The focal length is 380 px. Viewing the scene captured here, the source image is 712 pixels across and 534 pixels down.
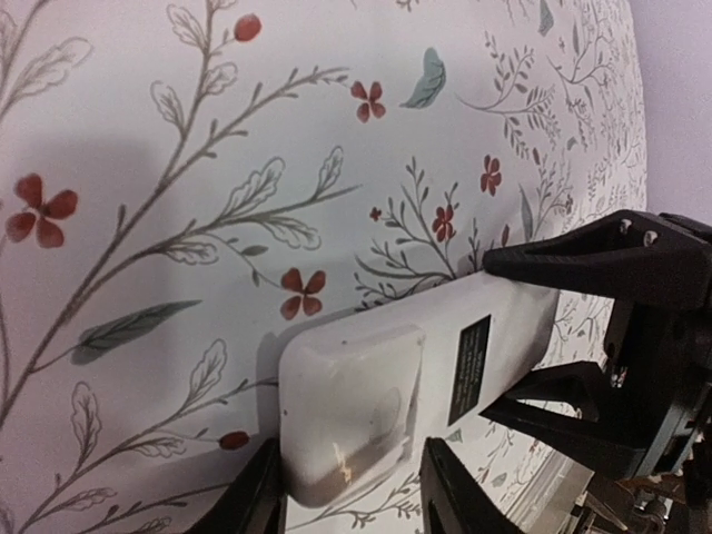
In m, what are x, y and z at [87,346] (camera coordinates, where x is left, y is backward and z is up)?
(0.052, -0.061, -0.017)

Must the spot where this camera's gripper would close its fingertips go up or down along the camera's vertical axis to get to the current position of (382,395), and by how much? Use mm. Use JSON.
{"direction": "up", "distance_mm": 20}

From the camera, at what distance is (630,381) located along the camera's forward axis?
0.421 ft

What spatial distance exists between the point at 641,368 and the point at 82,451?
0.618 ft

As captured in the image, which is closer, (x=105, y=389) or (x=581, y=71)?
(x=105, y=389)

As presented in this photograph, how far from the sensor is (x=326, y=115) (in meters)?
0.089

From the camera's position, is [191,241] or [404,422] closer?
[191,241]

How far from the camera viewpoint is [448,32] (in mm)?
115

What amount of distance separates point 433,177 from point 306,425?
0.275 feet

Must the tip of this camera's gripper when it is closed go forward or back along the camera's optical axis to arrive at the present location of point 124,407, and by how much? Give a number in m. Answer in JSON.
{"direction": "back", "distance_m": 0.025}

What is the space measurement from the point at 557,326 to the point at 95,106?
0.265 metres

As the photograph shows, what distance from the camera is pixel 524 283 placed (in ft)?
0.413

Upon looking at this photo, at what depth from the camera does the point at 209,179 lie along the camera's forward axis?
0.242 feet

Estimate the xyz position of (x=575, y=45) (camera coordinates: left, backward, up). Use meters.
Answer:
(-0.156, -0.204, 0.151)

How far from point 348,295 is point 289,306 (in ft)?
0.061

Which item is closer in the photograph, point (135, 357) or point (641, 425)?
point (135, 357)

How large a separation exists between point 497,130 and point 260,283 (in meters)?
0.115

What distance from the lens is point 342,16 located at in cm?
8.7

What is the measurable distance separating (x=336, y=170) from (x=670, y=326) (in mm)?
130

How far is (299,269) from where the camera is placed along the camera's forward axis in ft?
0.302

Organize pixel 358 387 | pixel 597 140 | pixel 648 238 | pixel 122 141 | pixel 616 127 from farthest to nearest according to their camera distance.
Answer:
pixel 616 127, pixel 597 140, pixel 648 238, pixel 358 387, pixel 122 141

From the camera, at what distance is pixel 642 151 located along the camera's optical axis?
1.408 ft

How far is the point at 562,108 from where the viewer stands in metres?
0.190

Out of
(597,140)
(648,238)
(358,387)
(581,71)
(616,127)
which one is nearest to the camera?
(358,387)

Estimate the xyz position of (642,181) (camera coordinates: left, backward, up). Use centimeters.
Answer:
(-42.9, -44.2, 11.7)

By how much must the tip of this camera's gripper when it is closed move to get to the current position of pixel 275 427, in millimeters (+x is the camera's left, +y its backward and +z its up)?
(21, -1, 8)

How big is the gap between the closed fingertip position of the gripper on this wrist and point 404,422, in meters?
0.017
